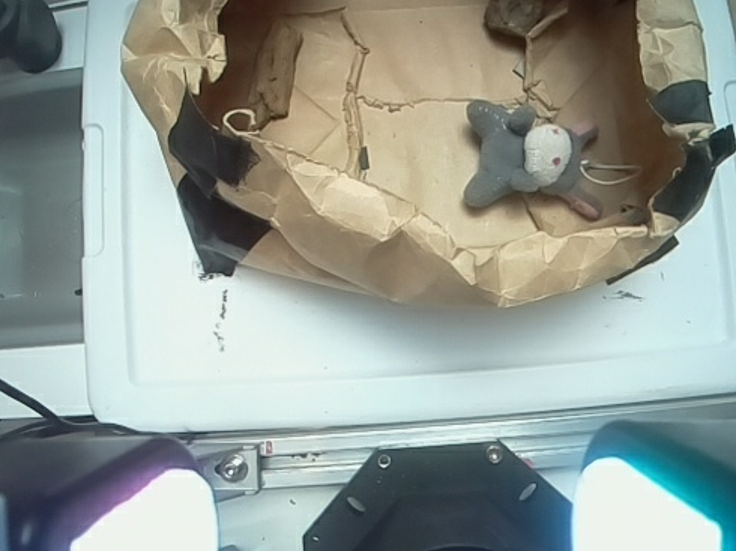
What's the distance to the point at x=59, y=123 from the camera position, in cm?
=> Around 31.4cm
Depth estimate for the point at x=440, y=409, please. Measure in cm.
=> Around 28.4cm
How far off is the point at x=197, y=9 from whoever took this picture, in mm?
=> Around 219mm
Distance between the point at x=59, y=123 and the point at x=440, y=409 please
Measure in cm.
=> Around 29.9cm
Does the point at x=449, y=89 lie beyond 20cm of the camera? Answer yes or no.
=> Yes
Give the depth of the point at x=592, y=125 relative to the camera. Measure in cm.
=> Around 29.5cm
